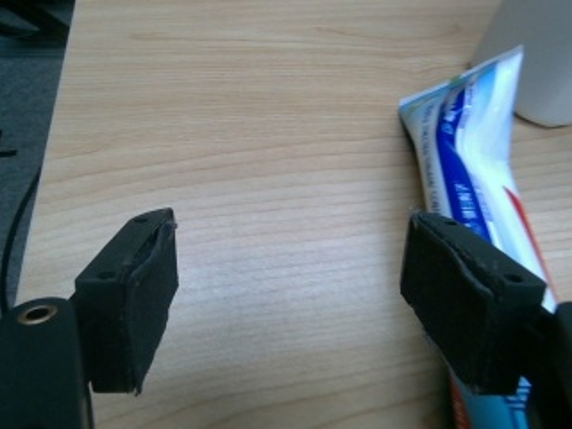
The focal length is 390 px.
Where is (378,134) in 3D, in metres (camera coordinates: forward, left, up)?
(0.205, -0.047, 0.041)

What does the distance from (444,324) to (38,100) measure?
1260 millimetres

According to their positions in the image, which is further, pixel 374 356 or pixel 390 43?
pixel 390 43

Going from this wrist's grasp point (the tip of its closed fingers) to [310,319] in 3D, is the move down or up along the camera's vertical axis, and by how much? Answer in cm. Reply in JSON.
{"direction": "down", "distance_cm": 3.2}

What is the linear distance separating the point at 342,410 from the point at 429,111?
13.1 centimetres

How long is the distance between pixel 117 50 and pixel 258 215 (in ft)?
0.457

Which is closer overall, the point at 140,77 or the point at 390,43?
the point at 140,77

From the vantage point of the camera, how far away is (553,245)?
0.179 metres

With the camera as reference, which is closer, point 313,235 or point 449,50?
point 313,235

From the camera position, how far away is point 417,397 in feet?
0.448

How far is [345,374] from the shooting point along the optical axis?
138 mm

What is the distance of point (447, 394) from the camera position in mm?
139

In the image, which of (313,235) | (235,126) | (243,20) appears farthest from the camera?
(243,20)

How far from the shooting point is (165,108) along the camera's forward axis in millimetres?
198

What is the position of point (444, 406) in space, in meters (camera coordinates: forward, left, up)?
(0.136, -0.053, -0.065)

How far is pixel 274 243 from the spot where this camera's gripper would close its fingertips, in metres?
0.049

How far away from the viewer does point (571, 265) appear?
17.4 cm

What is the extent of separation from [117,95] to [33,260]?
99mm

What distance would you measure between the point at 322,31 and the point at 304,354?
7.99 inches

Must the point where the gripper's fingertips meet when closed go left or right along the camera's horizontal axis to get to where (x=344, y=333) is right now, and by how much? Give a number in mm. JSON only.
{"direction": "right", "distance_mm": 21}

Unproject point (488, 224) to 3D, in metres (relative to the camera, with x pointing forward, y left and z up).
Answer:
(0.138, -0.069, -0.003)

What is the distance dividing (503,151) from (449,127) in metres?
0.035

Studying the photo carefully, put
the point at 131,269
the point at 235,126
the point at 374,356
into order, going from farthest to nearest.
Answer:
the point at 235,126 > the point at 374,356 > the point at 131,269

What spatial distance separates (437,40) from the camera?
0.853ft

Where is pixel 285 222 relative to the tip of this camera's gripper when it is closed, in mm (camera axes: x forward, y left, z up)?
(55, 1, 4)

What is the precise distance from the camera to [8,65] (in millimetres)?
1112

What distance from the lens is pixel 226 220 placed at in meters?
0.165
